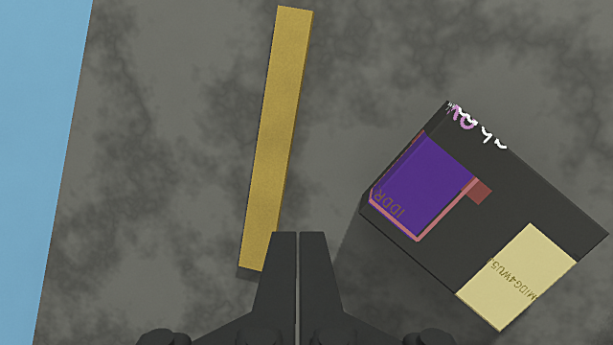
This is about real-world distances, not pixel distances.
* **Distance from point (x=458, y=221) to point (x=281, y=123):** 8.2 centimeters
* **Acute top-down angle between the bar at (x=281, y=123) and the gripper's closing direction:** 80°
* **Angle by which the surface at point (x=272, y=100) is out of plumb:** 90°
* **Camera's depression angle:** 75°
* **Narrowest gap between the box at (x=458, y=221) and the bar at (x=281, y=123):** 3.4 centimeters
